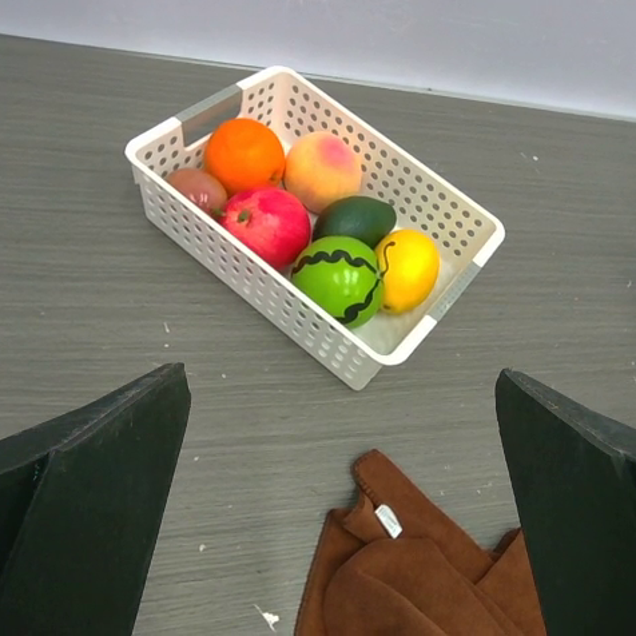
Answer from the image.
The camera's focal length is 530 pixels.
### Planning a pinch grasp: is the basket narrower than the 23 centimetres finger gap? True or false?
False

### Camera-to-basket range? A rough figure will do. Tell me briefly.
Looks like 44 centimetres.

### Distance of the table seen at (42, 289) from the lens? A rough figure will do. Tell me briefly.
44 centimetres, roughly.

